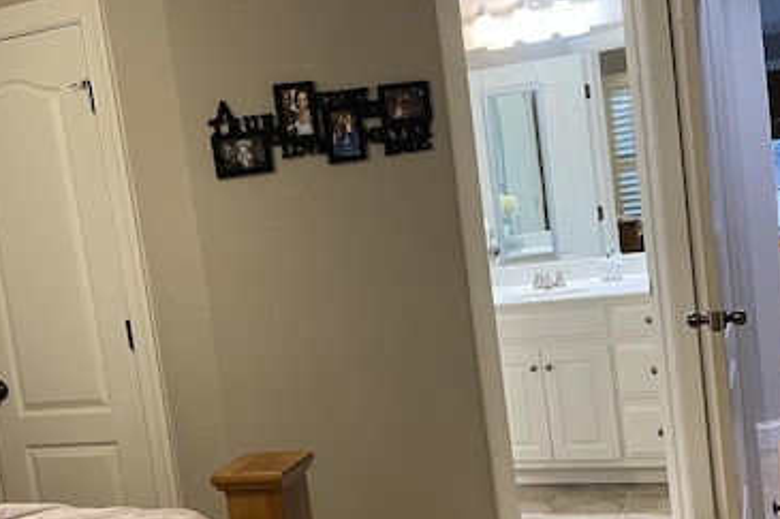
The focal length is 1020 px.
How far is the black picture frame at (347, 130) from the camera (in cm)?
306.2
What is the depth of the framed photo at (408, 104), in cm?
312.5
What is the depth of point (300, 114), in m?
3.021
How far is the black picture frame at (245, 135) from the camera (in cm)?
297.7
